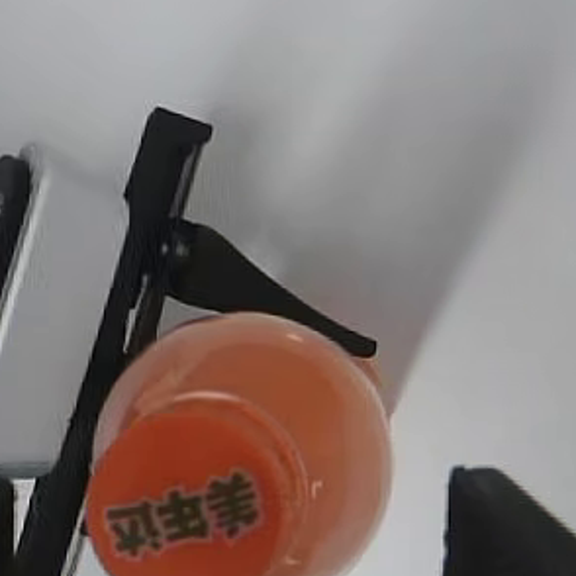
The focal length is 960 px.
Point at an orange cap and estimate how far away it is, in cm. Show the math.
Position in the image: (191, 490)
Endpoints: (122, 433), (263, 575)
Size in pixels = sqrt((263 - 122)^2 + (575 - 433)^2) = 200 px
Real size: about 2.8 cm
Depth = focal length * real size / size in pixels = 960 * 2.8 / 200 = 13.4 cm
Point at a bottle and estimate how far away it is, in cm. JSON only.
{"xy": [240, 488], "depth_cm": 13.4}
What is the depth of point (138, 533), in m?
0.14
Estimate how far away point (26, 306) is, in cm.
20.4
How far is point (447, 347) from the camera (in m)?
0.36
